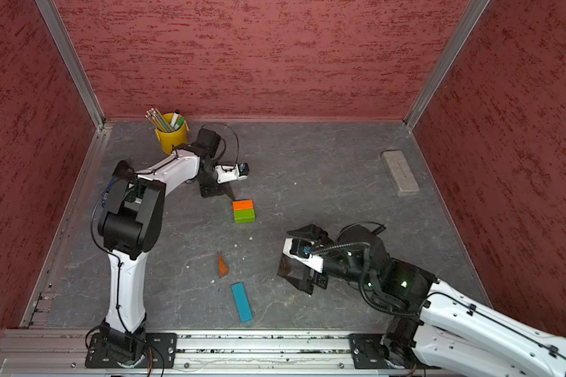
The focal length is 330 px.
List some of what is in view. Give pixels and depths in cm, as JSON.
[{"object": "orange rectangular block", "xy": [241, 204], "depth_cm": 97.7}, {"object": "green rectangular block", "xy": [240, 217], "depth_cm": 94.3}, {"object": "orange brown triangle block", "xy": [223, 269], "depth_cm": 85.3}, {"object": "aluminium mounting rail", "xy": [194, 351], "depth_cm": 76.6}, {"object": "teal long block", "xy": [239, 291], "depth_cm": 83.4}]
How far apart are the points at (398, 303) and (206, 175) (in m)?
0.510
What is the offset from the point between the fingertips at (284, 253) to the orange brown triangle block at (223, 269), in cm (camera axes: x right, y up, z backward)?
-14.3, -7.8, -11.4
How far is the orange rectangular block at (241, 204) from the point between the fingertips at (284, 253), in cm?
26.7
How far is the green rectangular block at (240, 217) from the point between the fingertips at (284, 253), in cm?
23.0
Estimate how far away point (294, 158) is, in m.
1.132
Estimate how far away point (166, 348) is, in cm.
75.3
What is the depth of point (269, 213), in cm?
99.2
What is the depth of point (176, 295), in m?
0.839
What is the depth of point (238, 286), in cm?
84.6
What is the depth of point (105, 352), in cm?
74.9
